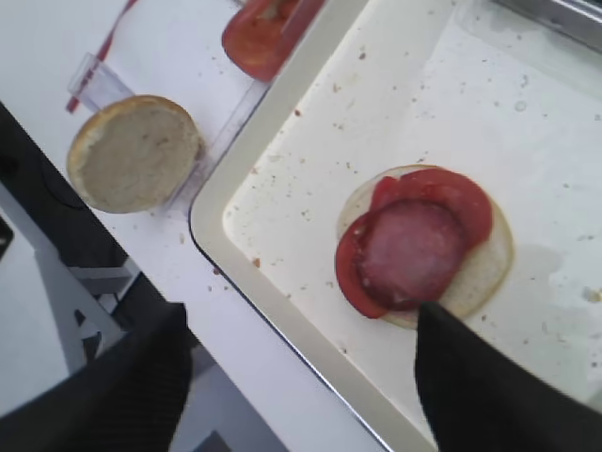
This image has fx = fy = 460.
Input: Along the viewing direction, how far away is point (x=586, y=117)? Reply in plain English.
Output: Maybe 233 mm.
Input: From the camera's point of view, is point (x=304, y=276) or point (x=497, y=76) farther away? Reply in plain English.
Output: That would be point (x=304, y=276).
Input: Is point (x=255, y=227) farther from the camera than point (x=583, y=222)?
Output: Yes.
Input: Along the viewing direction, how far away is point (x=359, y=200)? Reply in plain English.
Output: That's 264 mm.
